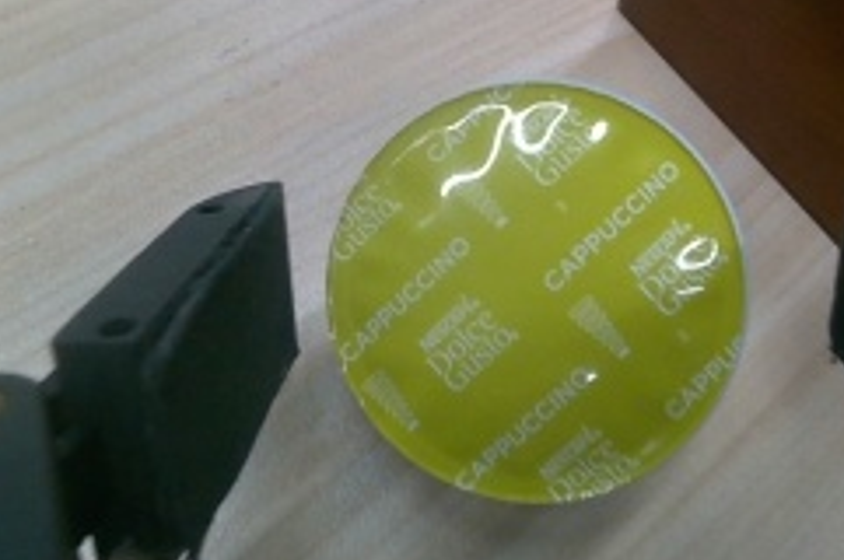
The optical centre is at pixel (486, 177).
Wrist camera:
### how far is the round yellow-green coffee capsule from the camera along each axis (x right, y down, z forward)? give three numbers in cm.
(0.6, 1.4, 9.6)

